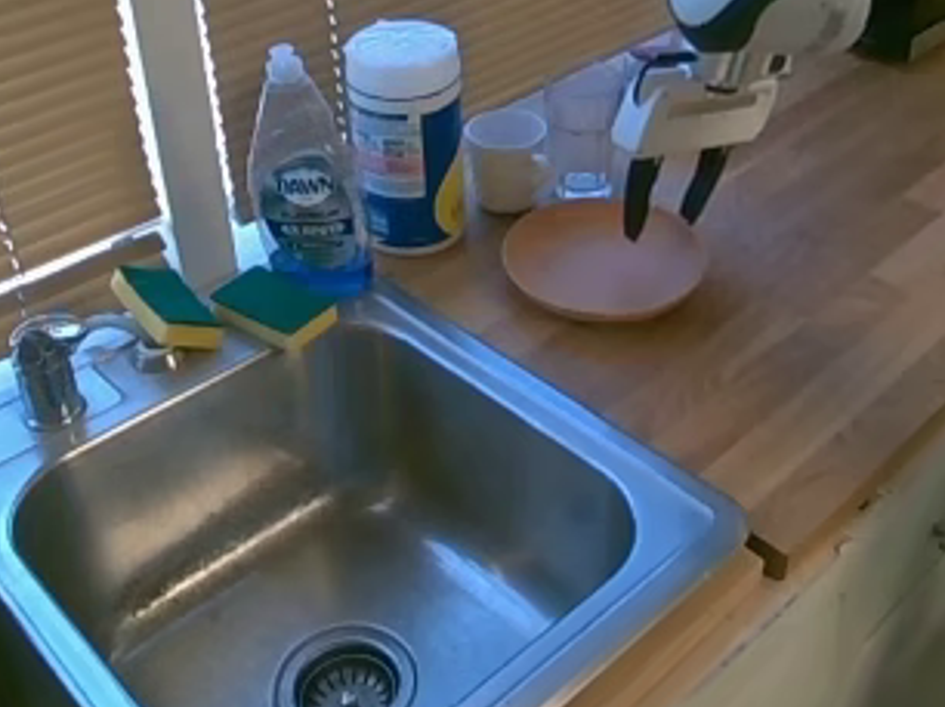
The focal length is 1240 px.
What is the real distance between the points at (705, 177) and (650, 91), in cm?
16.9
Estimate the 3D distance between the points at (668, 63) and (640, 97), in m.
0.040
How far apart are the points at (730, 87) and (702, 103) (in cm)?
2.9
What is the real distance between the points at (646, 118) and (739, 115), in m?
0.143
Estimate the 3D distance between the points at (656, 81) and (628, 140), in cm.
5.8
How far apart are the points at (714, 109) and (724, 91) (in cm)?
3.1
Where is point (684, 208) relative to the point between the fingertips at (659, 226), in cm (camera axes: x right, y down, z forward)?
2.8, -1.8, 2.7
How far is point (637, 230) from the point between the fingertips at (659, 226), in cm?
5.0
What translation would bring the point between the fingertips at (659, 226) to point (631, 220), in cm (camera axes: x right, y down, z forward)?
-3.1, -0.8, -4.0
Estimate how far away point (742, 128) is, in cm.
120.6
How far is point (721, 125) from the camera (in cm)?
117.7
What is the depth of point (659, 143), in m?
1.119
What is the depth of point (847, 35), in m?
1.025
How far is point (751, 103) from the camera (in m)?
1.202
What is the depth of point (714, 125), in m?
1.169
